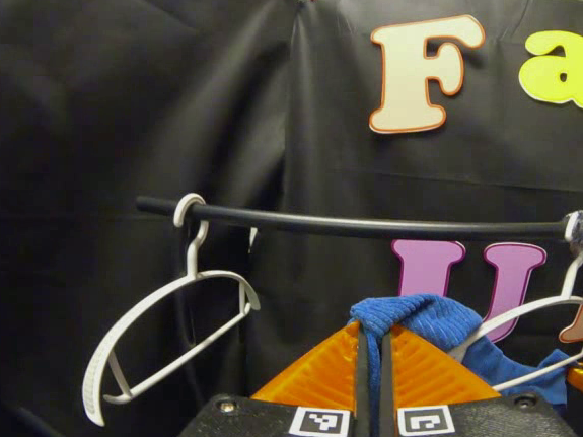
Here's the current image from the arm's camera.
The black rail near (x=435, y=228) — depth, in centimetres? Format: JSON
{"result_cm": 23.8}
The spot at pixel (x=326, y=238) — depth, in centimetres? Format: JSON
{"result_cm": 74.6}
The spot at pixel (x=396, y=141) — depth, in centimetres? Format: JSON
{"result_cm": 64.1}
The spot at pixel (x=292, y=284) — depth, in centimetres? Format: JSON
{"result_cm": 78.8}
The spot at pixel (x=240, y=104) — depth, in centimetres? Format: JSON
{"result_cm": 66.7}
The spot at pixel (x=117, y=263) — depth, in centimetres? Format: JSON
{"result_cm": 46.0}
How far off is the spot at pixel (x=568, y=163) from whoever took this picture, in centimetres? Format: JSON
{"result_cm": 44.7}
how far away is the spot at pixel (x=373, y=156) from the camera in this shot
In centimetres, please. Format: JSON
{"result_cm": 67.0}
